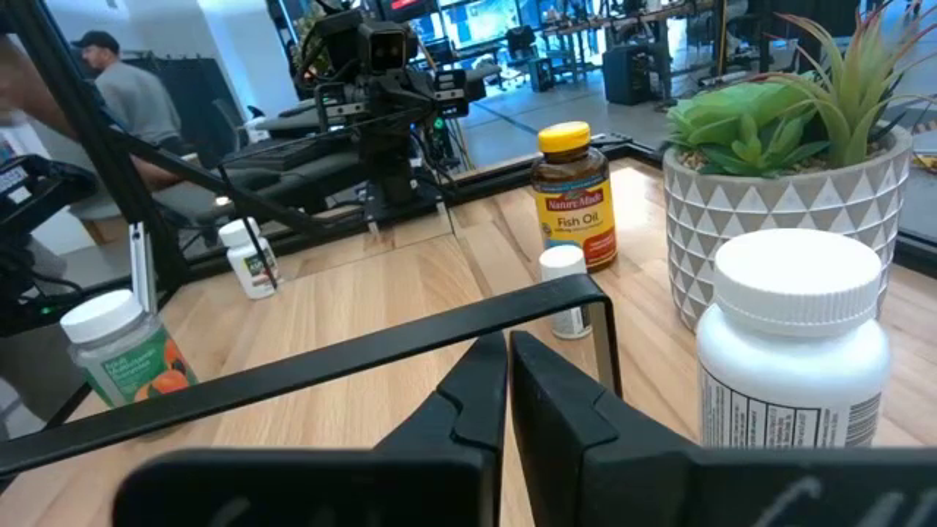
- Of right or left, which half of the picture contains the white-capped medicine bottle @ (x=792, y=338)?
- Right
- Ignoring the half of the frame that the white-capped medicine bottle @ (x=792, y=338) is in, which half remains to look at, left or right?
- Left
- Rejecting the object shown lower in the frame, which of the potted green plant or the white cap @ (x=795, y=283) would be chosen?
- The potted green plant
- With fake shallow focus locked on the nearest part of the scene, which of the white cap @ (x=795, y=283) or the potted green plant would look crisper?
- The white cap
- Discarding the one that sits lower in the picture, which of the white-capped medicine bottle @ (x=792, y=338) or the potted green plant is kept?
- The potted green plant
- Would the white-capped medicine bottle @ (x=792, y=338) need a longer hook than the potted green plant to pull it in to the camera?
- No
